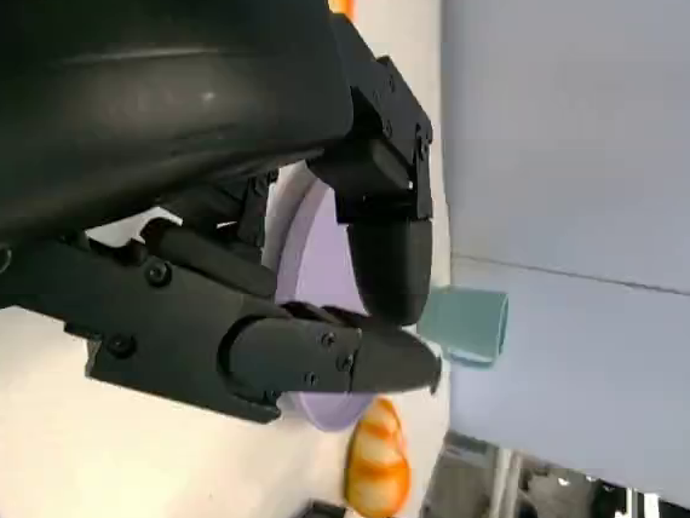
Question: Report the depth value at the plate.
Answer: 34.3 cm

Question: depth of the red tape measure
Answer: Not found

